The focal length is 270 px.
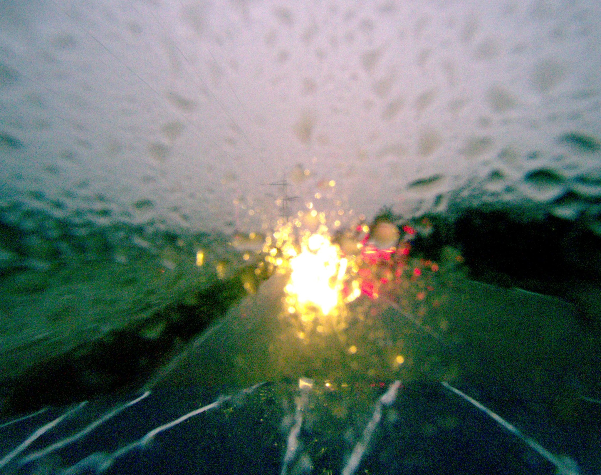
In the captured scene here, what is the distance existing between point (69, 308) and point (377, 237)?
38685mm

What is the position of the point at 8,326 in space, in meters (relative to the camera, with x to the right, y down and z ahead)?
(-17.72, 5.41, 16.64)

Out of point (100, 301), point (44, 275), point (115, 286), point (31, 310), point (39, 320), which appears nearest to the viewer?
point (39, 320)

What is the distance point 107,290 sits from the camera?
2856cm

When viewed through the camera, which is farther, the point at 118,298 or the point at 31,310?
the point at 118,298

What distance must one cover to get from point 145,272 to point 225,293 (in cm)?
4383

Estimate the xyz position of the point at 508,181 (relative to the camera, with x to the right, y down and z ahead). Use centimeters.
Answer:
(1396, -373, 1762)

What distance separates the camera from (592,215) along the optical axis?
10.6 m

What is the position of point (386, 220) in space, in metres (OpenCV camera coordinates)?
(13.32, -2.56, 41.00)

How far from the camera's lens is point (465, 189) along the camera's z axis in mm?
26877

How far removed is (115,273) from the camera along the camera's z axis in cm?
4489

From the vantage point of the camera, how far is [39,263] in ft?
207

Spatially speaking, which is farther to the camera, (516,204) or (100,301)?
(100,301)

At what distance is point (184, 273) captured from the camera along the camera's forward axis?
44131mm

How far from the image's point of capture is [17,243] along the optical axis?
169 ft

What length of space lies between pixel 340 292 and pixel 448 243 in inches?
637

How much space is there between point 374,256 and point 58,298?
28.6 m

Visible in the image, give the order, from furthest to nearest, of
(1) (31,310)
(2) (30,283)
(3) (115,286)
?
(2) (30,283) → (3) (115,286) → (1) (31,310)

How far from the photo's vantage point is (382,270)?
12072 mm

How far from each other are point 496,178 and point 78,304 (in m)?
33.2

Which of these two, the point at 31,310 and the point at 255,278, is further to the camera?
the point at 31,310

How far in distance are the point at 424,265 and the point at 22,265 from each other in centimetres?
7915

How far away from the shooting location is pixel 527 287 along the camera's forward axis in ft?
28.2
